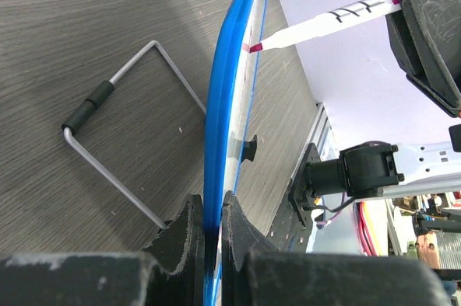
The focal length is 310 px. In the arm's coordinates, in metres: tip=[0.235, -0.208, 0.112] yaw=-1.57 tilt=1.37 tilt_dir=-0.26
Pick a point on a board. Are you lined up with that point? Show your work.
Board: pixel (222, 125)
Where the gripper would land if lowered straight down: (95, 222)
Error right in the picture ≈ -0.043 m, after correcting for the viewing angle (in raw pixels, the point is right of the landing spot)
Error up in the picture ≈ 0.012 m
Picture right, in the arm's axes = (cos(yaw), sin(yaw)) = (cos(-1.57), sin(-1.57)) = (0.001, -1.000)
Picture up, in the arm's axes = (-sin(yaw), cos(yaw)) = (1.000, 0.001)
Move = error right · picture right + error up · picture up = -0.043 · (0.001, -1.000) + 0.012 · (1.000, 0.001) = (0.012, 0.043) m
Target = tip + move = (0.235, -0.208) + (0.012, 0.043) = (0.247, -0.165) m
Length of the move = √(0.012² + 0.043²) = 0.045 m
Lined up (within 0.02 m)? 0.045 ≥ 0.02, so no
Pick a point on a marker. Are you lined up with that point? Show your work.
Marker: pixel (385, 3)
Where the gripper would land if lowered straight down: (95, 222)
Error right in the picture ≈ 0.023 m
Error up in the picture ≈ 0.090 m
Picture right, in the arm's axes = (cos(yaw), sin(yaw)) = (cos(-1.57), sin(-1.57)) = (0.001, -1.000)
Picture up, in the arm's axes = (-sin(yaw), cos(yaw)) = (1.000, 0.001)
Move = error right · picture right + error up · picture up = 0.023 · (0.001, -1.000) + 0.090 · (1.000, 0.001) = (0.090, -0.023) m
Target = tip + move = (0.235, -0.208) + (0.090, -0.023) = (0.325, -0.231) m
Length of the move = √(0.090² + (-0.023)²) = 0.093 m
Lined up (within 0.02 m)? 0.093 ≥ 0.02, so no
